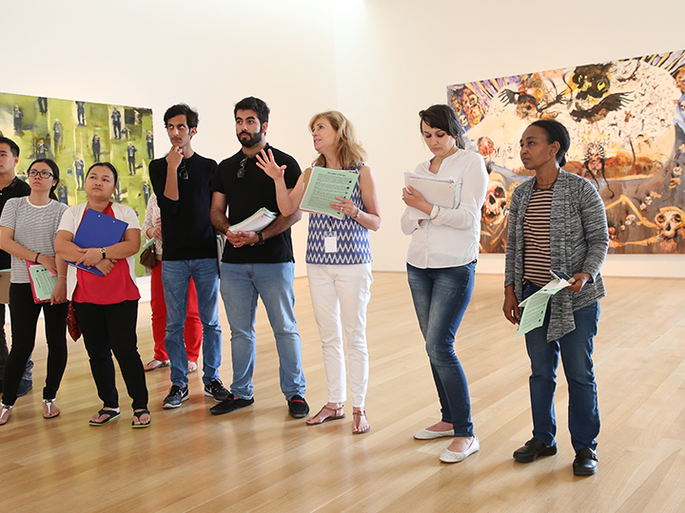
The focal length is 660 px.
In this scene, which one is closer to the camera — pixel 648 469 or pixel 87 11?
pixel 648 469

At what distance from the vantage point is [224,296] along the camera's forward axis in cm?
363

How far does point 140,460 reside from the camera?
9.94 ft

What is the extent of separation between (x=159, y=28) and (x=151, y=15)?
0.60ft

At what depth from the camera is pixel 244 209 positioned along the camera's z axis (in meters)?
3.58

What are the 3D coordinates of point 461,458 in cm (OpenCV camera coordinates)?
(53, 89, 291)

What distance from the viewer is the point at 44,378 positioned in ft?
15.4

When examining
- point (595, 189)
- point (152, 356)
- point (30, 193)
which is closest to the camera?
point (595, 189)

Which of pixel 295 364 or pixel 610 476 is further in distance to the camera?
pixel 295 364

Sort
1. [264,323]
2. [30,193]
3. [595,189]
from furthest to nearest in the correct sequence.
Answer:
[264,323]
[30,193]
[595,189]

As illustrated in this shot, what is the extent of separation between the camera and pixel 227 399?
12.5 feet

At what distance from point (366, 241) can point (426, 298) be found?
0.52 m

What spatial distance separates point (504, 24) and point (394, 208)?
137 inches

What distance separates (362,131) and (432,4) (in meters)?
2.45

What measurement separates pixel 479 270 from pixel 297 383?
7.71m

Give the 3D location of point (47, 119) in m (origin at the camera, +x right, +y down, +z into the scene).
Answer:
(-3.46, -1.61, 7.56)

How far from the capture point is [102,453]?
10.3 feet

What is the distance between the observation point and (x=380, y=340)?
222 inches

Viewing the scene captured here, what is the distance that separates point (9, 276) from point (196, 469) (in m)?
2.21

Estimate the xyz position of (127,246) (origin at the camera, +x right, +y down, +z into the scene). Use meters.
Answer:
(-1.15, -0.05, 3.46)

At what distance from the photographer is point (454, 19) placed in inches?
423

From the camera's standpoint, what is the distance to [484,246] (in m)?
10.8

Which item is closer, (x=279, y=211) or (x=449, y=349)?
(x=449, y=349)
